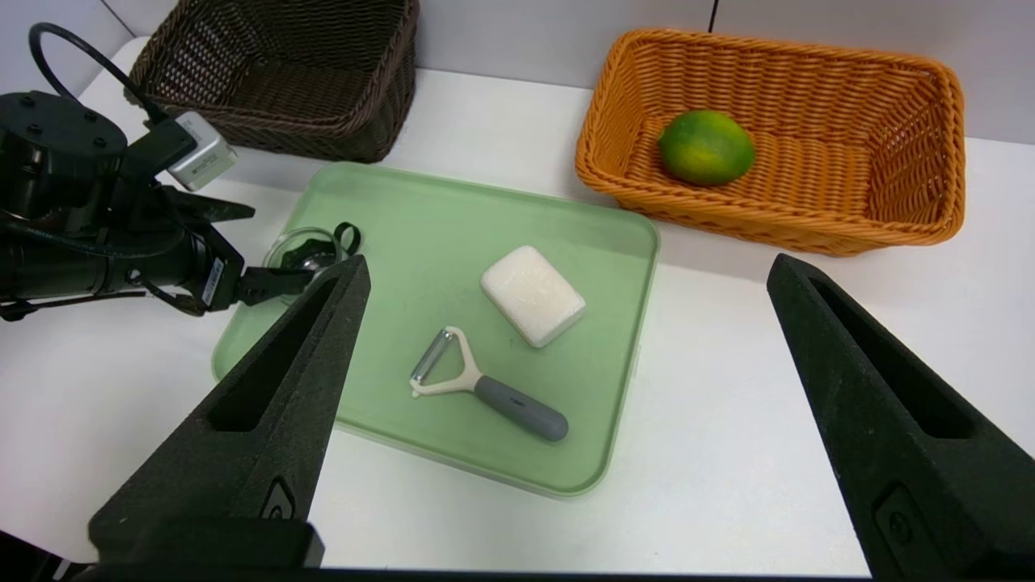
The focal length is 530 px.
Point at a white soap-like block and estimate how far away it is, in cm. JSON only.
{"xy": [532, 296], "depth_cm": 46.3}
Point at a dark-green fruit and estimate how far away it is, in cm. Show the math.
Position in the image: (704, 147)
Edge pixels: (658, 147), (754, 147)
Size in pixels = 754 - 658 = 96 px
Real size ≈ 8.3 cm
Distance = focal length * real size / size in pixels = 530 * 8.3 / 96 = 45.8 cm
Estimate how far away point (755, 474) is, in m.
0.402
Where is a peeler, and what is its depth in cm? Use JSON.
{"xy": [485, 387], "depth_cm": 44.1}
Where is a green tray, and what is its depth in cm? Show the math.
Position in the image: (404, 211)
Edge pixels: (423, 455), (480, 184)
Size in pixels = sqrt((480 - 423)^2 + (455 - 184)^2) = 277 px
Real size ≈ 27.5 cm
Distance = focal length * real size / size in pixels = 530 * 27.5 / 277 = 52.6 cm
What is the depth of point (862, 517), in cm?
8.4
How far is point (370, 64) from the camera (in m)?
0.632
